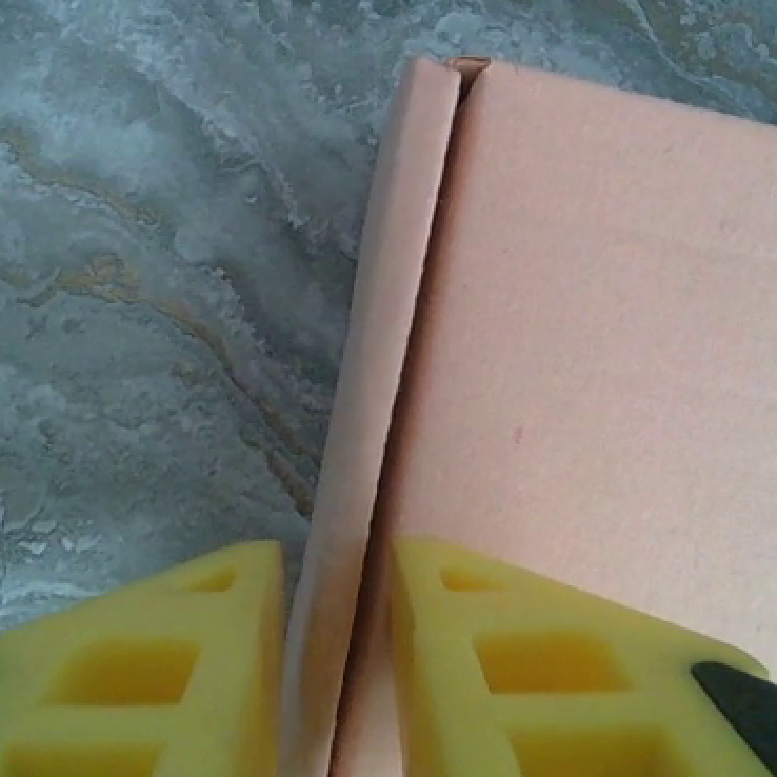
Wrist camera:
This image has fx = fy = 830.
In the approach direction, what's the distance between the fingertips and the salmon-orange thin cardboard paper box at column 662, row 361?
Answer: 18 mm.
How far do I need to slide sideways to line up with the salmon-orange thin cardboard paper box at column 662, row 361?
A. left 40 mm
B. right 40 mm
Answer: B
